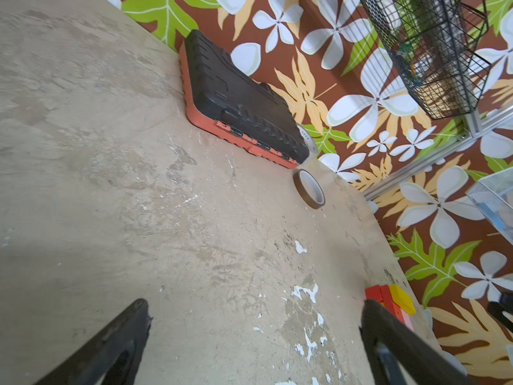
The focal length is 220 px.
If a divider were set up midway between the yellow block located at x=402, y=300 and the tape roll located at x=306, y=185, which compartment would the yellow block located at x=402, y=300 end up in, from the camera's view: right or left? Right
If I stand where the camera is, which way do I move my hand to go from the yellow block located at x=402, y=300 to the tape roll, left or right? Left
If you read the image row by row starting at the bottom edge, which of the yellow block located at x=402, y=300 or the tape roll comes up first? The yellow block
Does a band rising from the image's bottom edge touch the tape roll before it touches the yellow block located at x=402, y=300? No
